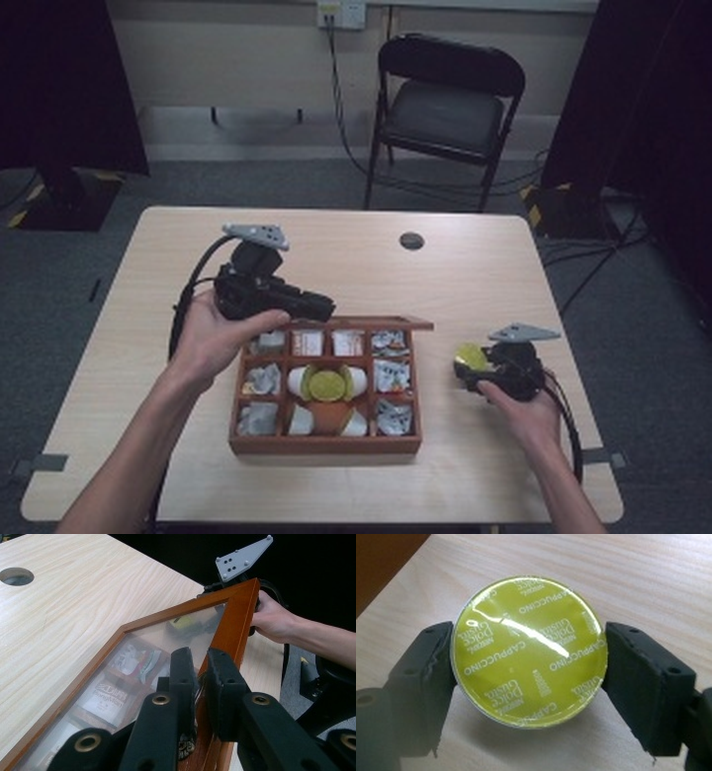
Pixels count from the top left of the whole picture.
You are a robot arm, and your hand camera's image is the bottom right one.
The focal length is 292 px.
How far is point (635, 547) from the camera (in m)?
0.164
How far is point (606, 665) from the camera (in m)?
0.092
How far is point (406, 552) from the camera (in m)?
0.163
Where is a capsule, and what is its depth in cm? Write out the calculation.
Location: (529, 649)
Opposite edges: (452, 652), (606, 652)
Apparent size = 606 - 452 = 154 px
Actual size ≈ 4.7 cm
Depth = focal length · actual size / apparent size = 292 · 4.7 / 154 = 8.9 cm
